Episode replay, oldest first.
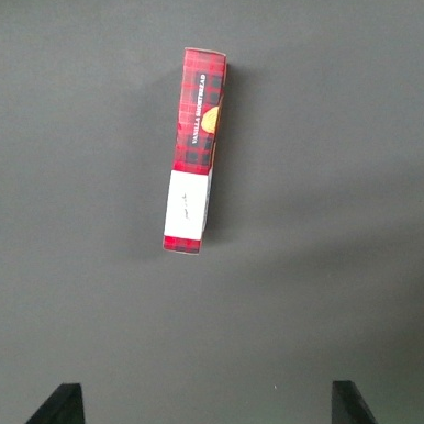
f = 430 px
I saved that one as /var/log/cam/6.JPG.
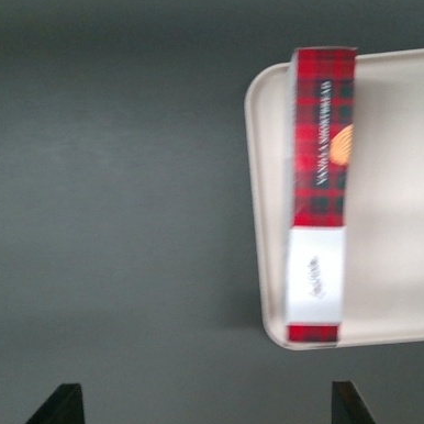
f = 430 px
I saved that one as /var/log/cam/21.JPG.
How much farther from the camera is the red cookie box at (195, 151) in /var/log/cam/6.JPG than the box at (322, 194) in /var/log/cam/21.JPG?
143 mm
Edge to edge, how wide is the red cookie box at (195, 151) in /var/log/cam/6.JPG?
40 mm
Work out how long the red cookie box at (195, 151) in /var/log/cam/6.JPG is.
210 mm
